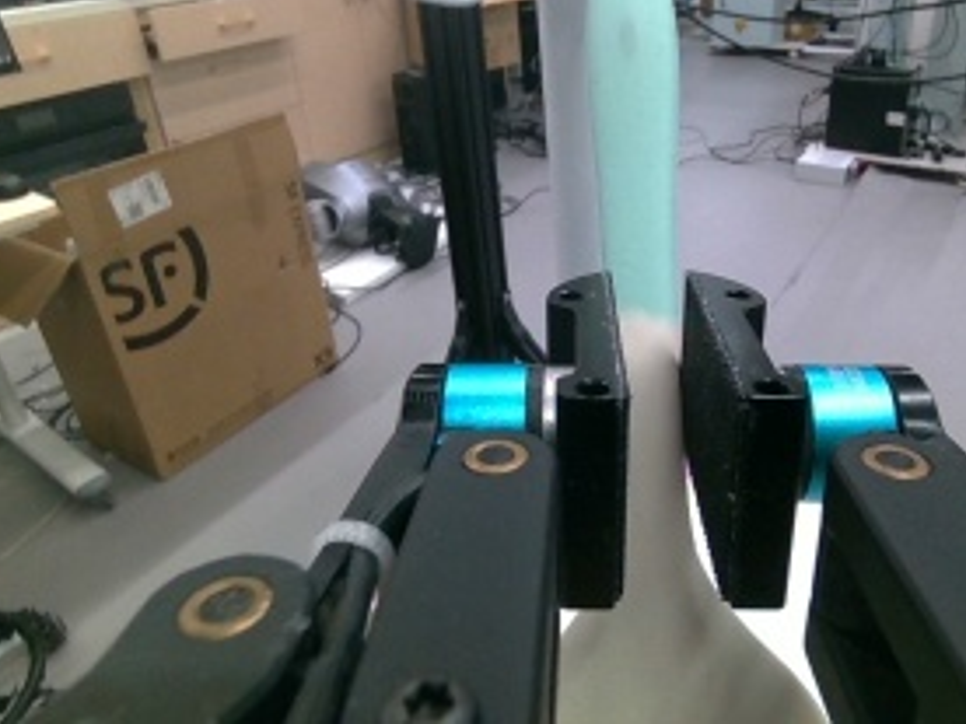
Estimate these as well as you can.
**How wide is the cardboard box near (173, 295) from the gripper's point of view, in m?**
It's about 0.606 metres across.

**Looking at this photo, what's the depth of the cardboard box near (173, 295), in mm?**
Close to 1522 millimetres.

